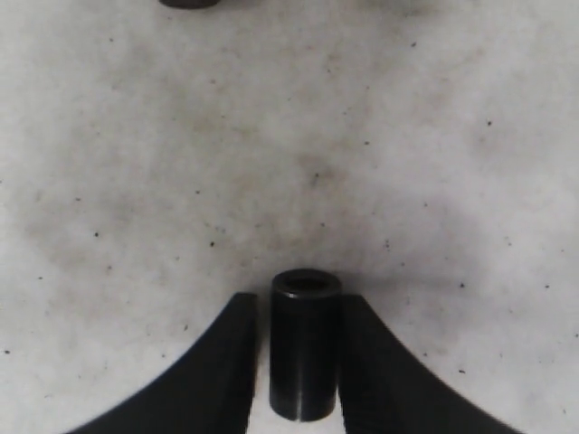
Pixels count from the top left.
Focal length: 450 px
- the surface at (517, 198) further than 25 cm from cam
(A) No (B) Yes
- A
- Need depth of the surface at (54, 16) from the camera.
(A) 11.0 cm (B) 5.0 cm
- A
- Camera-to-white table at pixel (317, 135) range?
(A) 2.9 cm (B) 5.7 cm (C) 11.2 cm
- C
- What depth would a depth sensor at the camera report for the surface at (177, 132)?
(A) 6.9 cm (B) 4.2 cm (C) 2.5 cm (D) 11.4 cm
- D
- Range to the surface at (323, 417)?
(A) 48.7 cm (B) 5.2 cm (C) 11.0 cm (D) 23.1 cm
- C
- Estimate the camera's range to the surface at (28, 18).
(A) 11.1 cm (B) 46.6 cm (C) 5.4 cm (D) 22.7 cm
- A
